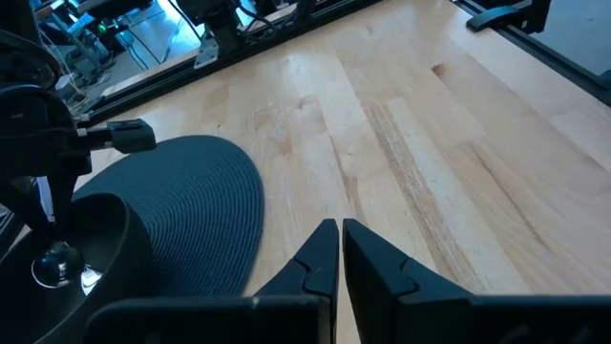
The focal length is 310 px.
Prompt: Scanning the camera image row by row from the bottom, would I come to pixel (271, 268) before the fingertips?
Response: Yes

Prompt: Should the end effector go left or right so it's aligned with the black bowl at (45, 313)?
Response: Left

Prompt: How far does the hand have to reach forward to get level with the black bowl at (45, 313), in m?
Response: 0.120m

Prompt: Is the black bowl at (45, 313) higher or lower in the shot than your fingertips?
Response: Lower

